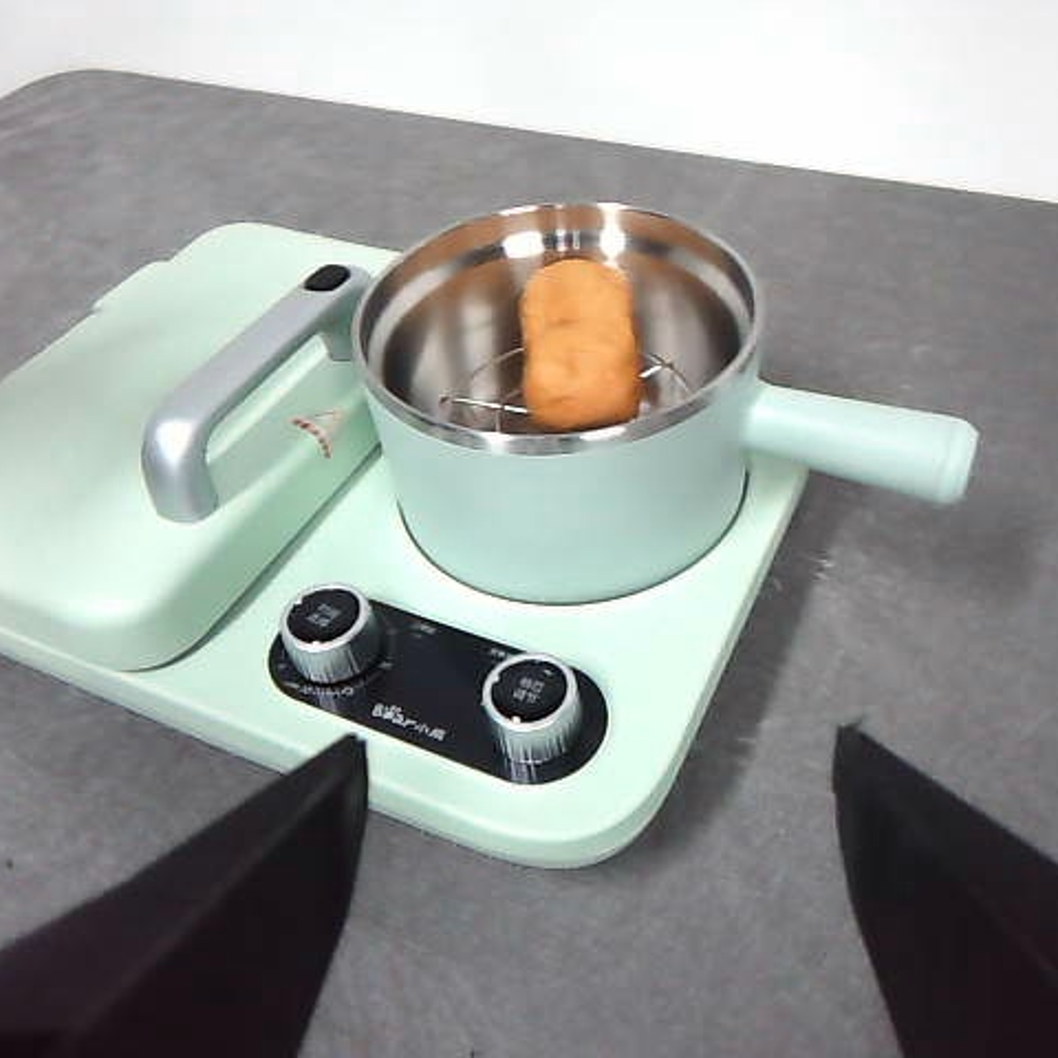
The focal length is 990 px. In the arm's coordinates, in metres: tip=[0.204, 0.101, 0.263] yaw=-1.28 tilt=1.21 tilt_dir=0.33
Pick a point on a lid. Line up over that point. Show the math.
Lid: pixel (18, 519)
Where the gripper would land: below the picture
Error right in the picture ≈ -0.244 m
Error up in the picture ≈ 0.221 m
Picture right, in the arm's axes = (cos(yaw), sin(yaw)) = (cos(-1.28), sin(-1.28)) = (0.287, -0.958)
Picture up, in the arm's axes = (-sin(yaw), cos(yaw)) = (0.958, 0.287)
Move = error right · picture right + error up · picture up = -0.244 · (0.287, -0.958) + 0.221 · (0.958, 0.287) = (0.142, 0.297) m
Target = tip + move = (0.204, 0.101) + (0.142, 0.297) = (0.346, 0.398) m
Distance to move = √(0.142² + 0.297²) = 0.329 m
Lined up to begin with (within 0.02 m)? 0.329 ≥ 0.02, so no
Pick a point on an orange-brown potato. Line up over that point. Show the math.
Orange-brown potato: pixel (583, 384)
Where the gripper would land: below the picture
Error right in the picture ≈ -0.017 m
Error up in the picture ≈ 0.238 m
Picture right, in the arm's axes = (cos(yaw), sin(yaw)) = (cos(-1.28), sin(-1.28)) = (0.287, -0.958)
Picture up, in the arm's axes = (-sin(yaw), cos(yaw)) = (0.958, 0.287)
Move = error right · picture right + error up · picture up = -0.017 · (0.287, -0.958) + 0.238 · (0.958, 0.287) = (0.223, 0.085) m
Target = tip + move = (0.204, 0.101) + (0.223, 0.085) = (0.427, 0.186) m
Distance to move = √(0.223² + 0.085²) = 0.239 m
Lined up to begin with (within 0.02 m)? 0.239 ≥ 0.02, so no
